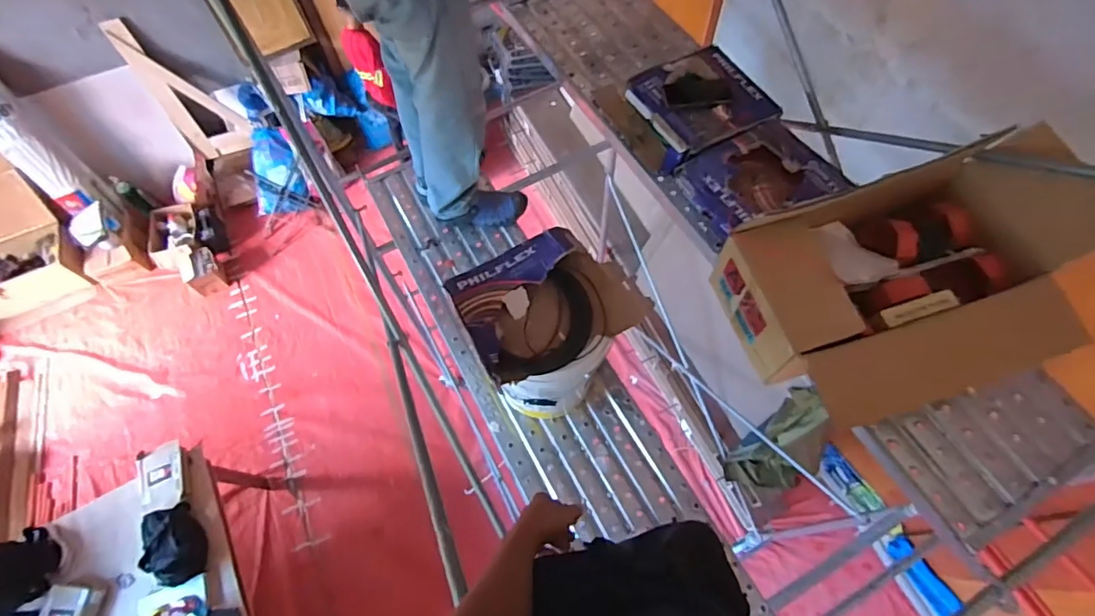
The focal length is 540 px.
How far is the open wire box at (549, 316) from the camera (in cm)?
112.1
